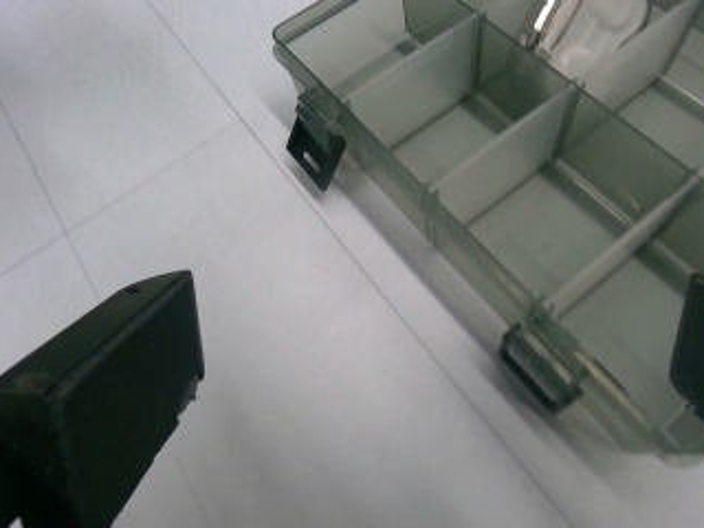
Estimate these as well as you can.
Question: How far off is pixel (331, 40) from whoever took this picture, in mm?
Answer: 208 mm

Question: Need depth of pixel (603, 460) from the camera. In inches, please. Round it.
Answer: 6 in

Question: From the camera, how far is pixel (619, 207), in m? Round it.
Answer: 0.17 m

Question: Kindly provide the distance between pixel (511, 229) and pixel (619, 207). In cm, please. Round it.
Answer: 4 cm

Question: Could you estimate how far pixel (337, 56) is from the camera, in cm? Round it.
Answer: 22 cm

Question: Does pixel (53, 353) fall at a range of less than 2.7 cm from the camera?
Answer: no

